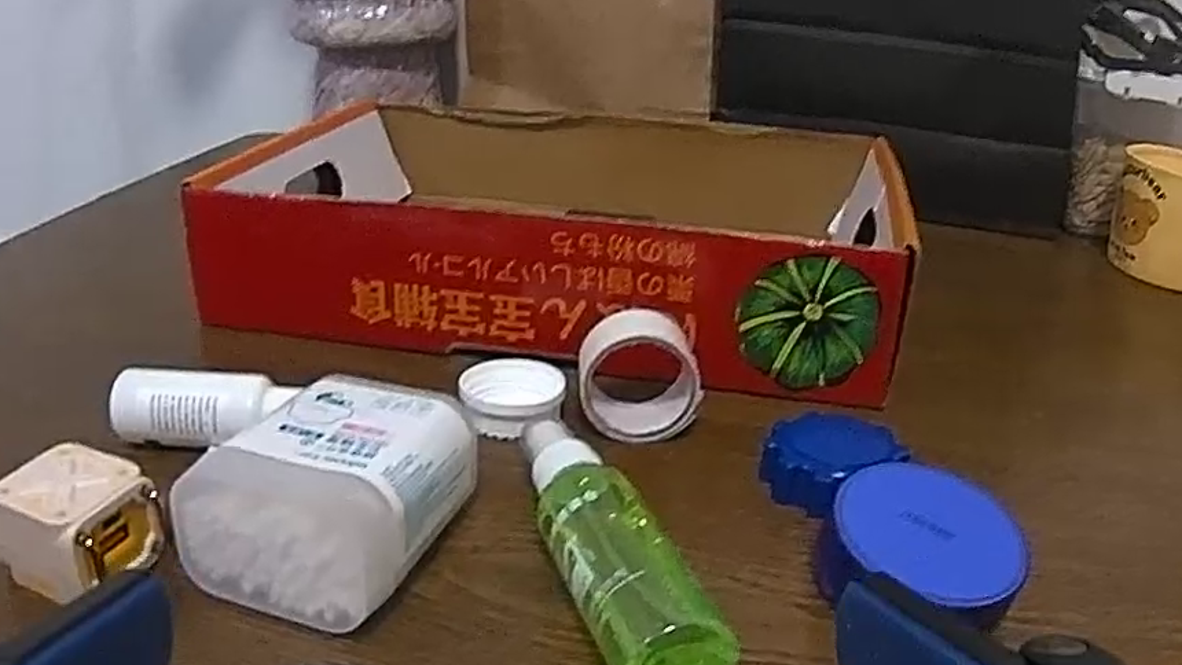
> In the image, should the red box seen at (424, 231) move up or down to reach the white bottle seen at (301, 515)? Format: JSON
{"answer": "down"}
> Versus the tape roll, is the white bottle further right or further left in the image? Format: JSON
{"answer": "left"}
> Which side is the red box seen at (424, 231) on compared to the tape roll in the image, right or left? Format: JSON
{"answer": "left"}
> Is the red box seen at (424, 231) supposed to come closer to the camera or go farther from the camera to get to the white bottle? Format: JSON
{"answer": "closer"}
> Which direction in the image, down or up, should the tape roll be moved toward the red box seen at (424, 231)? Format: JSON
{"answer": "up"}
